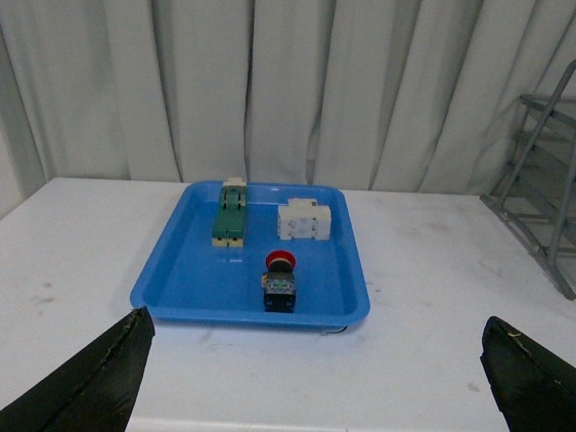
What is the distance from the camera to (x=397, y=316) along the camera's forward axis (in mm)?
477

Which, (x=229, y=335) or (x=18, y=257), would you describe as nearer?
(x=229, y=335)

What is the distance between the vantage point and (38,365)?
0.385 metres

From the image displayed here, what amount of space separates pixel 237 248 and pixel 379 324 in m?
0.219

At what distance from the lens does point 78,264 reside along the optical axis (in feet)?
1.728

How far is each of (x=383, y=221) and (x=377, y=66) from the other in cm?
23.8

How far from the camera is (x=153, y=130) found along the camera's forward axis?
2.220 ft

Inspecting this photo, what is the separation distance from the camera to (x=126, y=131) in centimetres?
67.6

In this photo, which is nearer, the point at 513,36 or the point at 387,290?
the point at 387,290

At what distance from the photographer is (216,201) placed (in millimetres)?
676

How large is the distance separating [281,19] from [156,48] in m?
0.192

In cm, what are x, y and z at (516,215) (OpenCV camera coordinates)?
(37.2, -0.1, 67.6)

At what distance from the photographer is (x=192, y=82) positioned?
0.632 m

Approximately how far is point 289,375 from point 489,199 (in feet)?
1.737

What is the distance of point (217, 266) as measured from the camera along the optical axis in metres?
0.534

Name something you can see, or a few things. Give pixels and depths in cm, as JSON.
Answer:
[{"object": "green block", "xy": [229, 217], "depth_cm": 58.4}, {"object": "button", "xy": [279, 279], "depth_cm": 46.3}, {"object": "tray", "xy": [192, 282], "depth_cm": 50.4}, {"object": "rack", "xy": [528, 242], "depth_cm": 62.2}]

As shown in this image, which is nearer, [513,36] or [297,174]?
[513,36]

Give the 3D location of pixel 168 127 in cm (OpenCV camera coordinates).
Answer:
(-20.0, -14.7, 67.8)
